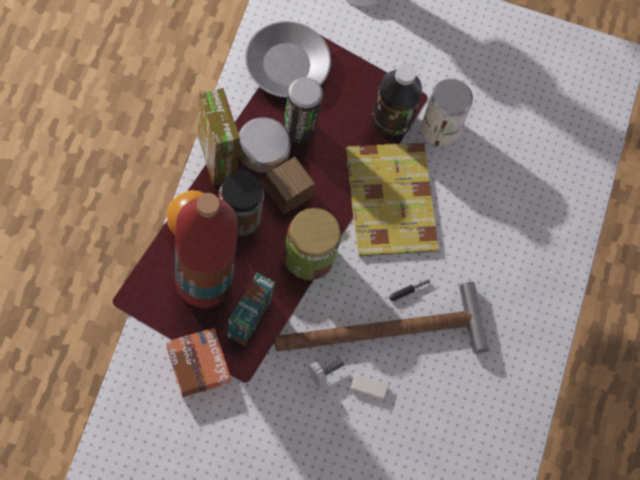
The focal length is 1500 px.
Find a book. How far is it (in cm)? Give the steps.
Location: (391, 199)
Edges: (352, 204), (430, 194)
Span in pixels = sqrt((430 - 352)^2 + (204 - 194)^2) = 79 px
True span: about 12.8 cm
Distance = focal length * true span / span in pixels = 1500 * 12.8 / 79 = 243.0 cm
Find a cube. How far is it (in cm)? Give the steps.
Location: (289, 185)
Edges: (277, 167), (301, 203)
Span in pixels = sqrt((301 - 277)^2 + (203 - 167)^2) = 43 px
True span: about 7.2 cm
Distance = focal length * true span / span in pixels = 1500 * 7.2 / 43 = 251.2 cm
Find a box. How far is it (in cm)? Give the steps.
Location: (250, 309)
Edges: (233, 338), (268, 279)
Span in pixels = sqrt((268 - 233)^2 + (338 - 279)^2) = 69 px
True span: about 10.7 cm
Distance = focal length * true span / span in pixels = 1500 * 10.7 / 69 = 232.6 cm
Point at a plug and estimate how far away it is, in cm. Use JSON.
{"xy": [407, 290], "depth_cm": 235.0}
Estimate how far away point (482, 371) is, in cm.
232.6
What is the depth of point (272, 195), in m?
2.388
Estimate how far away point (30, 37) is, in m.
3.313
